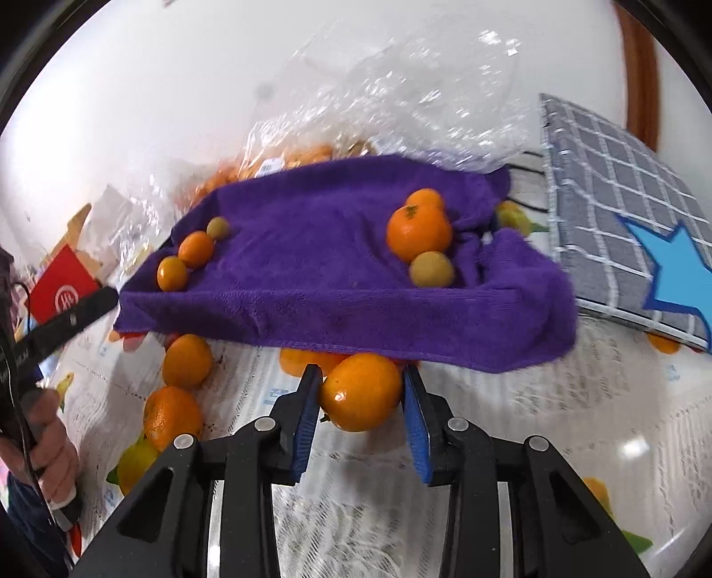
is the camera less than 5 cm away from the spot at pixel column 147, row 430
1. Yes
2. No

2

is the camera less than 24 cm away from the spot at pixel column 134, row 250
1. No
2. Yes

1

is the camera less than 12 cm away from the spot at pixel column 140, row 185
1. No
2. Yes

1

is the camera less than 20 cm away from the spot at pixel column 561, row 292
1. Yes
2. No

1

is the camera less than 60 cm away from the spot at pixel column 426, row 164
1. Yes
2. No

1

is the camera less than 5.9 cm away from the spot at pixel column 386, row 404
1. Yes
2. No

2

